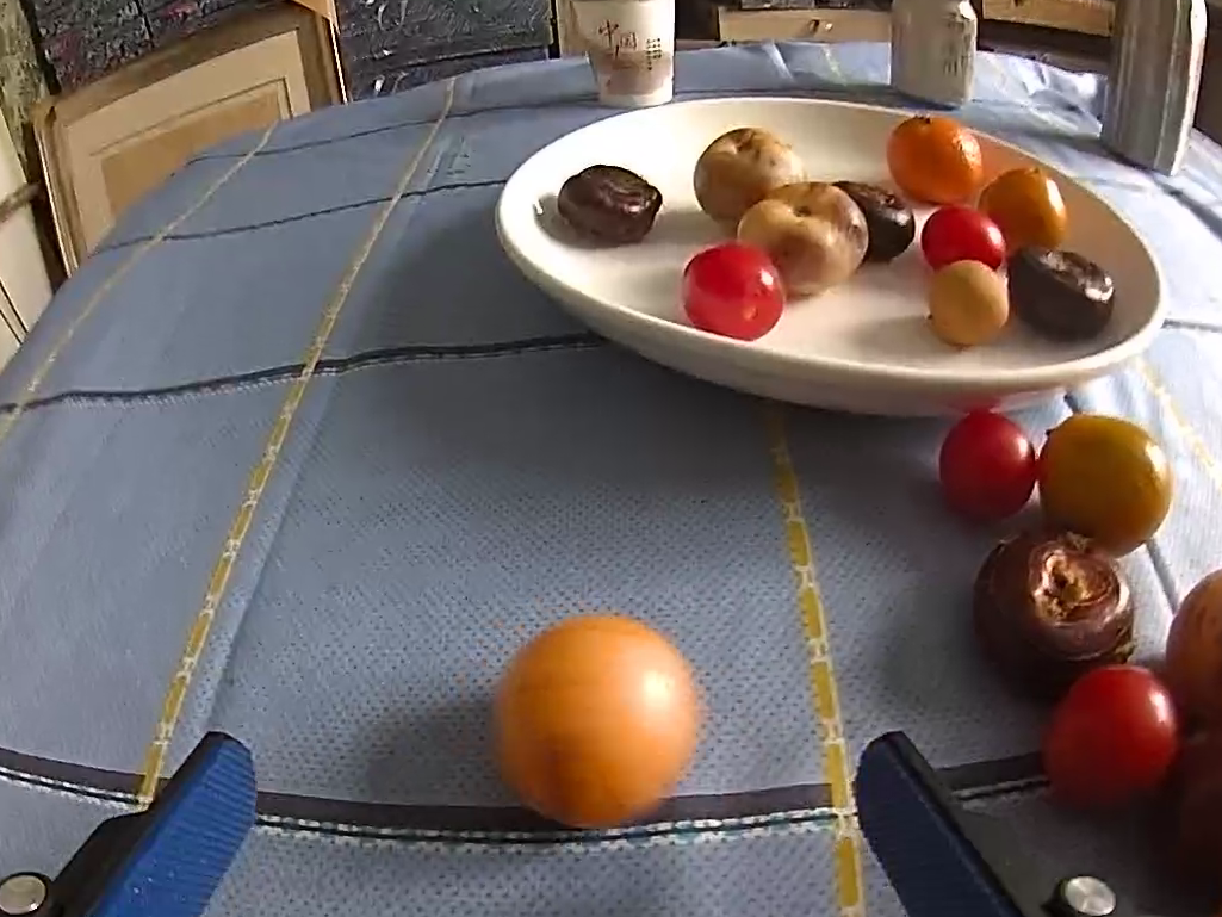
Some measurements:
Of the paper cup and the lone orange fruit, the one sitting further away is the paper cup.
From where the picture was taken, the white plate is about 159 mm away.
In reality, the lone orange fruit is 38 mm wide.
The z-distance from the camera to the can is 378 mm.
